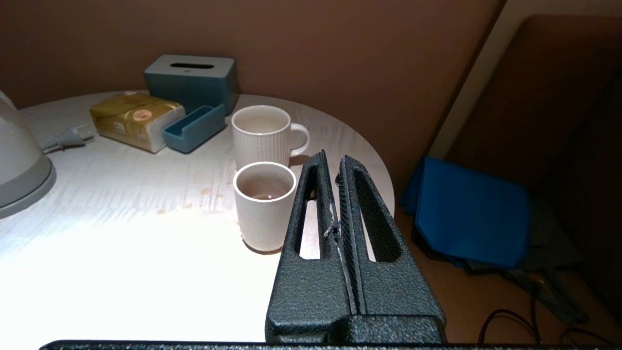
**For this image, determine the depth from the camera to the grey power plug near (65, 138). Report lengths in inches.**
21.8 inches

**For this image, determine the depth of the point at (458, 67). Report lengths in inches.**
29.9 inches

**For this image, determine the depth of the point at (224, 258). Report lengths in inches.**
16.1 inches

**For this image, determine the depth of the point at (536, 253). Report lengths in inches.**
31.5 inches

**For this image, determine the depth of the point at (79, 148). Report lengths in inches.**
22.4 inches

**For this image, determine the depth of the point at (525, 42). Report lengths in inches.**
26.1 inches

